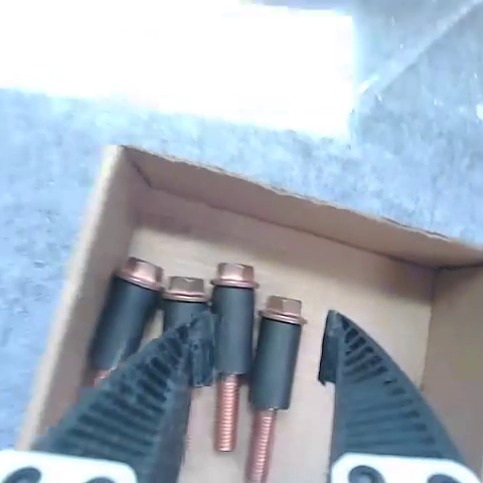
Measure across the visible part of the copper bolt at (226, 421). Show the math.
Physical span ~ 3.1 cm
Edges: (226, 451), (228, 375)
Span in the image = sqrt((228 - 226)**2 + (451 - 375)**2) = 76 px
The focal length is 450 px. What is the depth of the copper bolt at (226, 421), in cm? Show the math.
Distance = focal length * physical span / span in the image = 450 * 3.1 / 76 = 18.4 cm
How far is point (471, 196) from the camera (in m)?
0.217
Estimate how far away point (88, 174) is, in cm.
19.9
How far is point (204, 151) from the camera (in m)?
0.205
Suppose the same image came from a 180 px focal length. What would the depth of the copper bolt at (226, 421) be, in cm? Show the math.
Distance = focal length * physical span / span in the image = 180 * 3.1 / 76 = 7.3 cm
